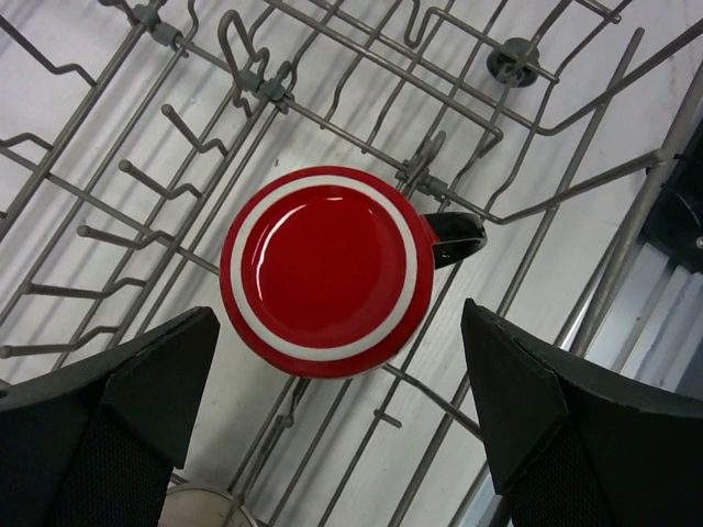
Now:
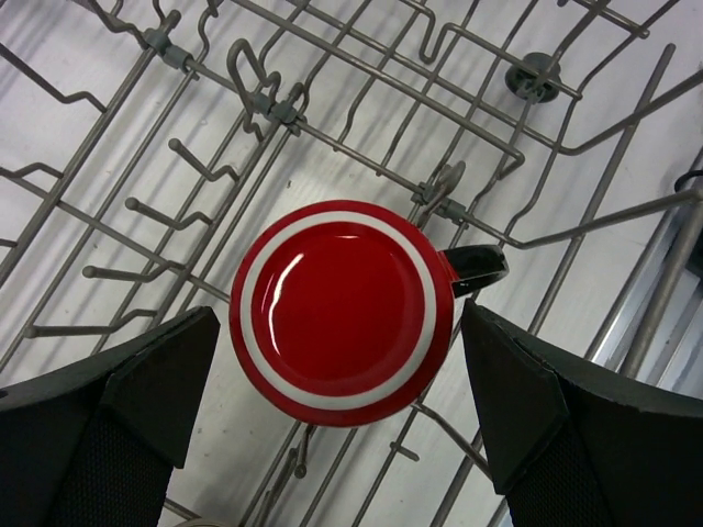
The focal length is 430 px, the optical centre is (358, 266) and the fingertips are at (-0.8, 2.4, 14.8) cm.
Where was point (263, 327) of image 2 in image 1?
[252, 283]
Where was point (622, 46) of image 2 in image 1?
[596, 31]
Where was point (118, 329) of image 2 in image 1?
[110, 295]
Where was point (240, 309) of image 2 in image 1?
[230, 268]
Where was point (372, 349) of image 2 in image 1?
[357, 304]
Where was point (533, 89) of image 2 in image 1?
[512, 73]
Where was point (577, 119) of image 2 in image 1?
[554, 101]
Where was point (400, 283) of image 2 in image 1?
[383, 244]
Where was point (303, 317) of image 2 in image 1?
[292, 275]
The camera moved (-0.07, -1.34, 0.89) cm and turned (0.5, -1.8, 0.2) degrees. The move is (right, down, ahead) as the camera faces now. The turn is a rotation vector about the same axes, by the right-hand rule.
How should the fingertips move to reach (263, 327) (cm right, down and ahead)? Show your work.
Same point in image 1: (252, 283)
Lens distortion: small
With the camera's turn undone = (252, 283) rotated by (-0.5, 1.8, -0.2) degrees = (266, 287)
Shift in y = 287 - 327 = -40 px
Pixels from centre = 287 - 266 = 21 px
Depth = (focal length * move down - pixels from centre * move ahead) / shift = (430 * (-1.34) - 21 * 0.89) / (-40) = (-576.2 - 18.69) / (-40) = -594.89 / (-40) = 14.9 cm
Right of the camera = (x - centre x) * depth / focal length = (263 - 358) * 14.9 / 430 = -3.3 cm
Down from the camera = (y - centre y) * depth / focal length = (327 - 266) * 14.9 / 430 = 2.1 cm
From the fingertips = (right, down, depth) - fingertips = (-3.3, 2.1, 14.9) - (-0.8, 2.4, 14.8) = (-2.5, -0.3, 0.1) cm
Between the fingers? maybe
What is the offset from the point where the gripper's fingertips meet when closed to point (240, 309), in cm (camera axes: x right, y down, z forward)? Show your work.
Same point in image 1: (230, 268)
Lens distortion: small
With the camera's turn undone = (230, 268) rotated by (-0.5, 1.8, -0.2) degrees = (245, 272)
Shift in y = 272 - 309 = -37 px
Pixels from centre = 272 - 266 = 6 px
Depth = (focal length * move down - pixels from centre * move ahead) / shift = (430 * (-1.34) - 6 * 0.89) / (-37) = (-576.2 - 5.34) / (-37) = -581.54 / (-37) = 15.7 cm
Right of the camera = (x - centre x) * depth / focal length = (240 - 358) * 15.7 / 430 = -4.3 cm
Down from the camera = (y - centre y) * depth / focal length = (309 - 266) * 15.7 / 430 = 1.6 cm
From the fingertips = (right, down, depth) - fingertips = (-4.3, 1.6, 15.7) - (-0.8, 2.4, 14.8) = (-3.5, -0.8, 0.9) cm
Between the fingers? maybe
